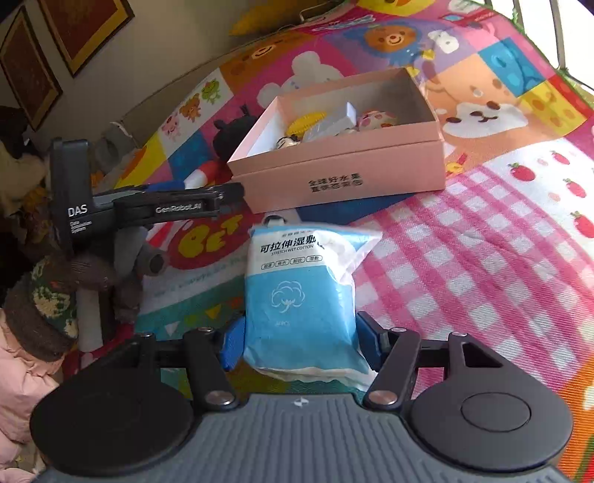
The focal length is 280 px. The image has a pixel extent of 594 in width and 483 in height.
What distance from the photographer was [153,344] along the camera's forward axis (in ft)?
0.261

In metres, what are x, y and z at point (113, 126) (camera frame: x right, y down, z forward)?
(-1.013, -0.672, 1.128)

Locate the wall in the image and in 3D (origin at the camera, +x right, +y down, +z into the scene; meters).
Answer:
(156, 74), at (-0.789, -0.957, 1.128)

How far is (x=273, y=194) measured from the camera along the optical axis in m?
0.269

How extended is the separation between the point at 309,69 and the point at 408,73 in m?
0.182

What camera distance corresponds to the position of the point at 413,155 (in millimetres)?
206

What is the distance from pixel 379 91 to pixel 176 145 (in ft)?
1.319

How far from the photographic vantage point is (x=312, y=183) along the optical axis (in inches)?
9.82

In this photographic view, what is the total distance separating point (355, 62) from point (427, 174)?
0.901 feet

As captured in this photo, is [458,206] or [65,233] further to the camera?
[458,206]

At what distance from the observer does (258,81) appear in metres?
0.426

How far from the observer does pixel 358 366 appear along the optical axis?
0.107 meters

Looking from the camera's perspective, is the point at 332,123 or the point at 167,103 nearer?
the point at 332,123

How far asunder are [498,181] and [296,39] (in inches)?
17.57

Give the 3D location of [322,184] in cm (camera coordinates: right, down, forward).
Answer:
(2.0, -6.0, 24.8)

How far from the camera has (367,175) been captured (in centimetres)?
23.1

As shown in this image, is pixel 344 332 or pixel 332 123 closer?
pixel 344 332

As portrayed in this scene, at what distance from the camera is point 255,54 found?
0.444 m
